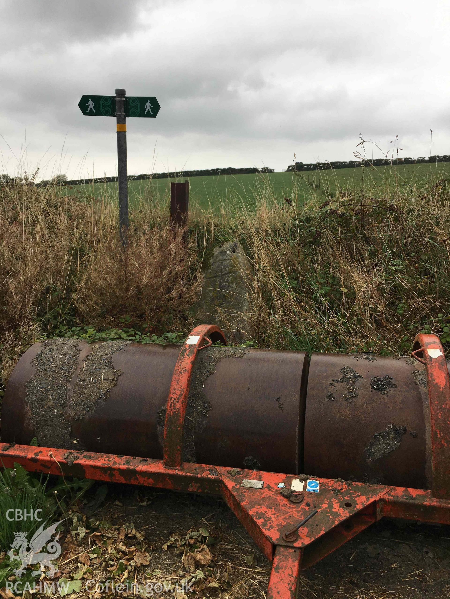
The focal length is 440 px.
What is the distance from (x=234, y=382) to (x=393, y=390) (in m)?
0.75

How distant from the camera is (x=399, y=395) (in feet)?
6.59

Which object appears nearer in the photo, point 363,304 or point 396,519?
point 396,519

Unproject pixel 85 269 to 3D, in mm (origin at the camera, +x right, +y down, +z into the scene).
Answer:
(-1750, -381, 5488)

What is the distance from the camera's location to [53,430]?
7.57 feet

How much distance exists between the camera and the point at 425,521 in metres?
1.81

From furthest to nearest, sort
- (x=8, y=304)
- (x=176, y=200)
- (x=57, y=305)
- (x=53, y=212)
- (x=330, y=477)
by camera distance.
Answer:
(x=53, y=212)
(x=176, y=200)
(x=57, y=305)
(x=8, y=304)
(x=330, y=477)

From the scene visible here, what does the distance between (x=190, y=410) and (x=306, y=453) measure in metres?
0.58

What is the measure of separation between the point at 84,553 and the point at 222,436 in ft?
2.82

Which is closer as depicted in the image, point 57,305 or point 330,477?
point 330,477

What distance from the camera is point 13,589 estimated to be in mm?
1917

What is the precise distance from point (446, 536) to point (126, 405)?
172 cm

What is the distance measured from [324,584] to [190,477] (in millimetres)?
751

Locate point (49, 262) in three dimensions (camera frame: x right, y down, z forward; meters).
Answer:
(-1.92, -0.41, 4.77)

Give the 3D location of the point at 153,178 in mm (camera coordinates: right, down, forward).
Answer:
(-1652, -2784, 10062)

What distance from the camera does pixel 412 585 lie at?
6.25ft

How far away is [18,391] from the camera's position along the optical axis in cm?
238

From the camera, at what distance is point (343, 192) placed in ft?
19.6

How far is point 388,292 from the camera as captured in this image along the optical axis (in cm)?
429

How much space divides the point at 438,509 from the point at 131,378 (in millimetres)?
1509

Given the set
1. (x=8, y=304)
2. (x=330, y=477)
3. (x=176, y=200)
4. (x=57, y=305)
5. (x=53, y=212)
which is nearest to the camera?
(x=330, y=477)

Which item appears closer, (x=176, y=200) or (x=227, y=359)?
(x=227, y=359)

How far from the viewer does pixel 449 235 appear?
187 inches
